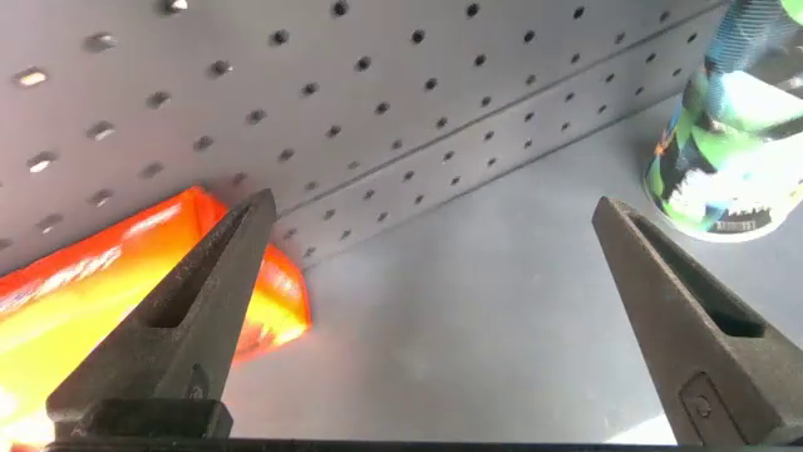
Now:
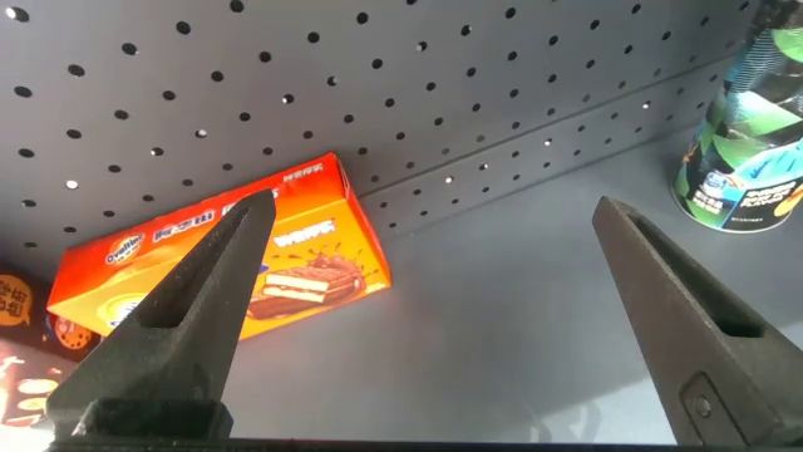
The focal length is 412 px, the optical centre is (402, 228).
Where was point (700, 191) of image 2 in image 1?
[677, 191]
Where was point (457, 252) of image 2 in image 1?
[390, 279]
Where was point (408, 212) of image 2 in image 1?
[326, 235]
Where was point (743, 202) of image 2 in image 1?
[730, 205]
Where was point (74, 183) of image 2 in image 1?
out of view
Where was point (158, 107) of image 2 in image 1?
out of view
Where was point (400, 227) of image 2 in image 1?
[322, 251]
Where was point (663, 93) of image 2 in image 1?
[629, 63]
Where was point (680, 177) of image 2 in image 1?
[653, 173]
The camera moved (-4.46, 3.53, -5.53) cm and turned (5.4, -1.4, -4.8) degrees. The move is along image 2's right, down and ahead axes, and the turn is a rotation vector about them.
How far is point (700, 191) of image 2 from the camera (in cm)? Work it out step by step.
Same point in image 1: (677, 191)
Lens distortion: small
With the camera's turn undone = (677, 191) rotated by (-5.4, 1.4, 4.8) degrees = (692, 253)
Disparity in y = 253 − 191 = 62 px
Pixels from centre = 253 − 228 = 25 px
Depth = (focal length × move down − pixels from centre × move ahead) / disparity = (412 × 3.53 − 25 × (-5.53)) / 62 = (1454.36 − (-138.25)) / 62 = 1592.61 / 62 = 25.7 cm
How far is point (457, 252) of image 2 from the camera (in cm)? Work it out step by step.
Same point in image 1: (390, 279)
Lens distortion: small
With the camera's turn undone = (390, 279) rotated by (-5.4, 1.4, 4.8) degrees = (394, 318)
Disparity in y = 318 − 252 = 66 px
Pixels from centre = 318 − 228 = 90 px
Depth = (focal length × move down − pixels from centre × move ahead) / disparity = (412 × 3.53 − 90 × (-5.53)) / 66 = (1454.36 − (-497.7)) / 66 = 1952.06 / 66 = 29.6 cm
